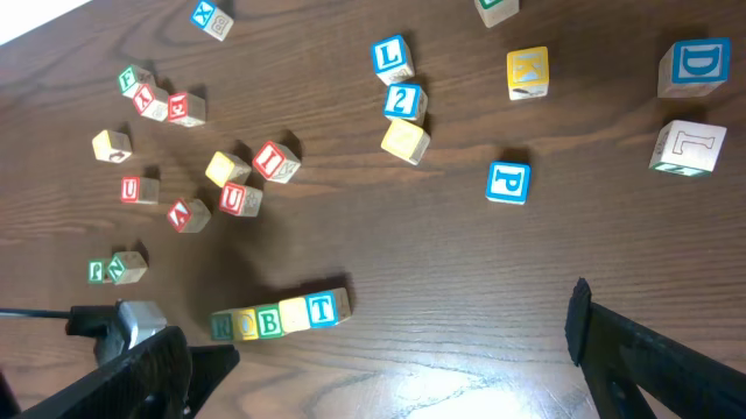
Query: Suppose a fan blew on the blue-framed cube at (508,180) from the side that faces away from the centre of the picture. Which way would it get pushed, right or left?
Result: left
Query: If I tell you to grab whichever is farther left in the image, which do you take, the blue-framed cube at (508,180) or the yellow block at (294,309)?
Result: the yellow block
Query: If I stand where the camera is, which way do I move my hand to go from the yellow block at (294,309) to the yellow cube at (527,59), left or right?
Result: right
Query: To bring the yellow cube at (527,59) and the gripper together by moving only the gripper, which way should it go in the camera view: left or right?
Result: right
Query: After a quarter turn clockwise of the image, which of the blue-framed cube at (508,180) or the yellow block at (294,309) lies closer to the left edge?
Result: the yellow block
